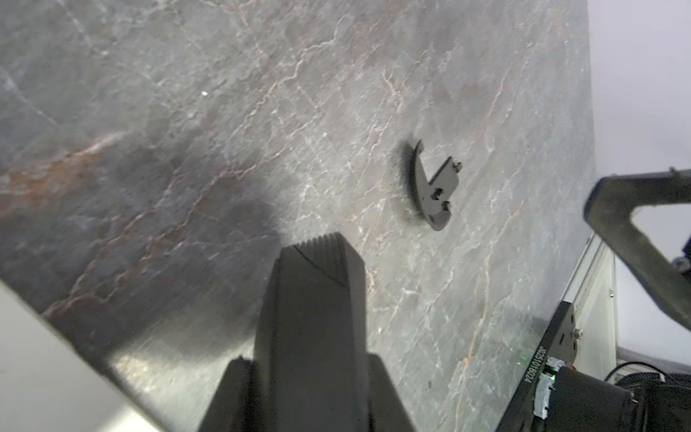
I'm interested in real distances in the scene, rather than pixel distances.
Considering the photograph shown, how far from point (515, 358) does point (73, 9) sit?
37.5 cm

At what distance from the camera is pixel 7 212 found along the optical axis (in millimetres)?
80

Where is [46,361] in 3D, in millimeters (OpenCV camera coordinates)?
(-72, 33, 82)

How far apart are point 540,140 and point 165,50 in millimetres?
333

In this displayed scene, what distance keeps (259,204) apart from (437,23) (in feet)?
0.499

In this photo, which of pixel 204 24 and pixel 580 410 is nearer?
pixel 204 24

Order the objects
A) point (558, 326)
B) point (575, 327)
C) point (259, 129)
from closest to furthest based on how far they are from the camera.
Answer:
point (259, 129) < point (558, 326) < point (575, 327)

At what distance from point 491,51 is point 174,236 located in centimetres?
24.5

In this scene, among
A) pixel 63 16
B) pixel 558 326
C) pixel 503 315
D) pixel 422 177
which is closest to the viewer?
pixel 63 16

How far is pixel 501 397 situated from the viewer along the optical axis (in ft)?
1.085

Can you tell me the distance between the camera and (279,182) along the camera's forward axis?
0.463 ft

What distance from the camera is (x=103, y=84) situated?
3.60 inches

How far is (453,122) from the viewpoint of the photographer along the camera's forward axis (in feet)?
0.769

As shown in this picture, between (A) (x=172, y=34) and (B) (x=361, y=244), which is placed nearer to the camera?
(A) (x=172, y=34)

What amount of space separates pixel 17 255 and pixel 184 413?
7.3 cm

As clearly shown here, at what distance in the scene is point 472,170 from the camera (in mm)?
258

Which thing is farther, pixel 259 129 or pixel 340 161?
pixel 340 161

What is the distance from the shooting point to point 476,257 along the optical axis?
10.84 inches

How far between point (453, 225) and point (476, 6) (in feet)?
0.445

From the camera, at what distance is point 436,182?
22.4 centimetres

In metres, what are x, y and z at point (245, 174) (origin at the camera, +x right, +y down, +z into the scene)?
(-0.037, -0.015, 0.129)

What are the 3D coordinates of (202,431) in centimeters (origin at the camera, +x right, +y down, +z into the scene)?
(-2.5, 3.5, 6.4)

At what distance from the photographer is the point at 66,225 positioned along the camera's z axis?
0.090m
